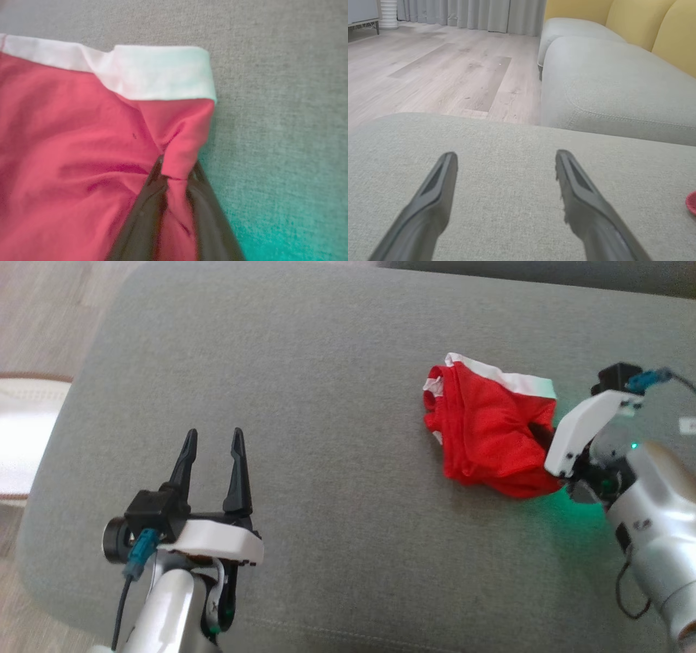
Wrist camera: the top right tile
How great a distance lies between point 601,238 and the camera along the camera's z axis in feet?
0.23

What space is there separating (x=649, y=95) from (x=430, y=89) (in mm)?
1218

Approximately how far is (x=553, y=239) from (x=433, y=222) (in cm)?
18.6

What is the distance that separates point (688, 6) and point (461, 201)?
4.946 feet

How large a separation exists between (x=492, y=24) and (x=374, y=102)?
2774mm

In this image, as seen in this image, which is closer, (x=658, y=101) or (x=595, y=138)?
(x=595, y=138)

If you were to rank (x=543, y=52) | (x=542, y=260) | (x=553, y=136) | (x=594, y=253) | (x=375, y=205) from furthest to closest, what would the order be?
(x=543, y=52)
(x=553, y=136)
(x=375, y=205)
(x=542, y=260)
(x=594, y=253)

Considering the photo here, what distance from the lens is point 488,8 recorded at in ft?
11.68

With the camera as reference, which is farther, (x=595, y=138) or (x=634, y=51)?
(x=634, y=51)

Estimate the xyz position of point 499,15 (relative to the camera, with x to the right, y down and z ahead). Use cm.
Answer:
(-32.2, -162.3, 358.9)

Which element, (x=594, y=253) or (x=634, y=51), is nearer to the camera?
(x=594, y=253)

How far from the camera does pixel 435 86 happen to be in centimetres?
153.9

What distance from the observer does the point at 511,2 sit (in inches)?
138.09

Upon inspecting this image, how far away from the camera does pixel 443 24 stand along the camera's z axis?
366.5 centimetres

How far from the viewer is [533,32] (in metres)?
3.68

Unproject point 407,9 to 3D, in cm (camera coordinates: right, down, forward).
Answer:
(-168.0, -177.7, 360.5)

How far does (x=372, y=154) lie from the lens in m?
0.33

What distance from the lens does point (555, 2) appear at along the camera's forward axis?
2712 millimetres

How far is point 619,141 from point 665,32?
4.290 ft

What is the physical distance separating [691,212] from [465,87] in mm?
1455

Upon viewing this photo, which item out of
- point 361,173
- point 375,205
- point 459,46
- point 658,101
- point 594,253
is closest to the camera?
point 594,253

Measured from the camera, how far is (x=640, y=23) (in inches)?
68.05

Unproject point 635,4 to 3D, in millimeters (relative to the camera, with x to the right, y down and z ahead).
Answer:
(830, -933, 1915)
